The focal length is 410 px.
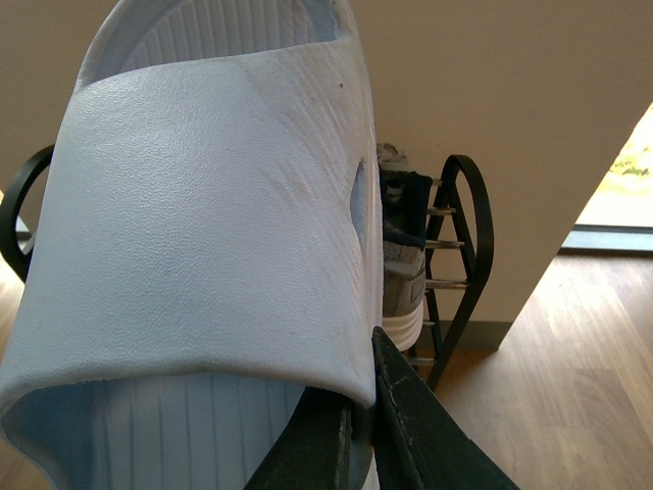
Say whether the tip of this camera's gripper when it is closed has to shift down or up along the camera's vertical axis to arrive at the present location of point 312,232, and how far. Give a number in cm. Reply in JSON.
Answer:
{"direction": "up", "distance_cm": 2.6}

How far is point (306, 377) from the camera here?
0.215 ft

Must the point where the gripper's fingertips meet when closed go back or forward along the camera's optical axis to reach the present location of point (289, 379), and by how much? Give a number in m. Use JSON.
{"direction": "back", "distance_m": 0.035}

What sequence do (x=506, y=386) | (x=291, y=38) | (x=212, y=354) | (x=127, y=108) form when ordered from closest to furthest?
(x=212, y=354) < (x=127, y=108) < (x=291, y=38) < (x=506, y=386)

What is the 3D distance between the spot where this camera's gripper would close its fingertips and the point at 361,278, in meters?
0.024

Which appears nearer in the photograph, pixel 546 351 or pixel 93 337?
pixel 93 337

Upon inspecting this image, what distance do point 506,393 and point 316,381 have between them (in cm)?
89.5

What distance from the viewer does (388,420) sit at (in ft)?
0.234

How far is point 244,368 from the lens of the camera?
62 millimetres

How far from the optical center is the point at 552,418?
31.61 inches

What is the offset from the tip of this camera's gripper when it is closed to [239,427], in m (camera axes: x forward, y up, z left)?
(0.022, -0.031, 0.034)

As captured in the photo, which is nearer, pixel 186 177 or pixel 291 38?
pixel 186 177

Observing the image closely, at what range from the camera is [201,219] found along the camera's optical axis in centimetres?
7.0

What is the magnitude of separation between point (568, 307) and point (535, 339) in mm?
151

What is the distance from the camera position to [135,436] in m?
0.117

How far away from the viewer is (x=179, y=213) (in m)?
0.071

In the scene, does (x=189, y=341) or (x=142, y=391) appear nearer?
(x=189, y=341)

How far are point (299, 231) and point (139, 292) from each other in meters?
0.029

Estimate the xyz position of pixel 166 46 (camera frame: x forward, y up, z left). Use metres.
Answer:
(0.115, 0.058, 0.046)

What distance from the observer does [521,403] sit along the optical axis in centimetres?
82.1

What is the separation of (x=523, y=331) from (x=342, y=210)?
3.253 feet

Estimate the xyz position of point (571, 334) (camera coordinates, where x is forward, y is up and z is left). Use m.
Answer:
(0.940, -0.197, -0.571)

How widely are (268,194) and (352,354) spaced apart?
0.033 meters

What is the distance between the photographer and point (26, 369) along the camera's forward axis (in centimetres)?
6.6

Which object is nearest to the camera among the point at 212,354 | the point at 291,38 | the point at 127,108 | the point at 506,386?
the point at 212,354

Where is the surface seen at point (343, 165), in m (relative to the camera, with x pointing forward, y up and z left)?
(0.087, 0.018, -0.004)
